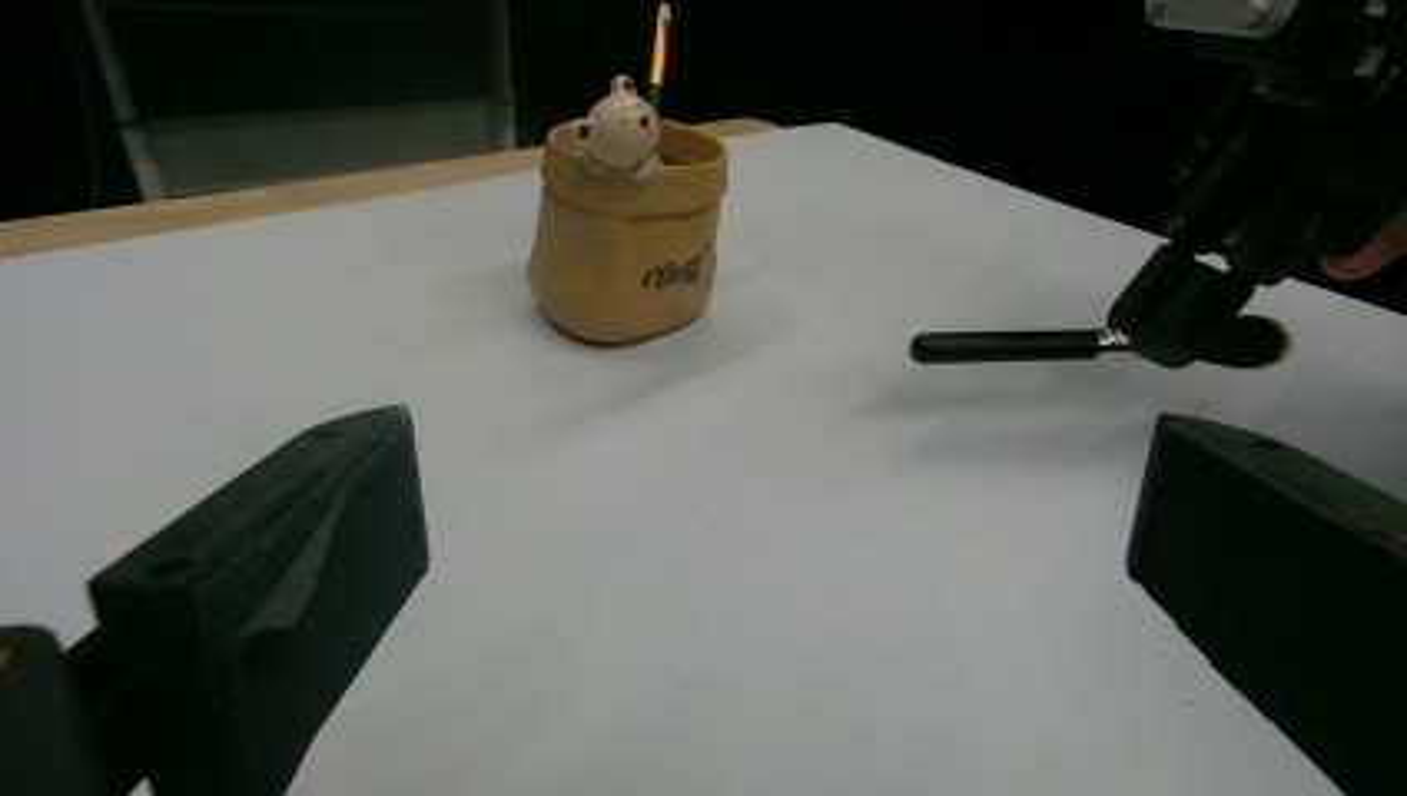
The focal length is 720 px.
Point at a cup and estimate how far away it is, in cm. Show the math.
Pixel: (625, 233)
Endpoints: (611, 342), (644, 102)
Span in the image = √((644 − 611)² + (342 − 102)²) = 242 px
Real span ≈ 9.6 cm
Depth = focal length × real span / span in the image = 720 × 9.6 / 242 = 28.6 cm
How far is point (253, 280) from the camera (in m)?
0.325
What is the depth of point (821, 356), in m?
0.327
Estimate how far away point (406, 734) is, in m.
0.165
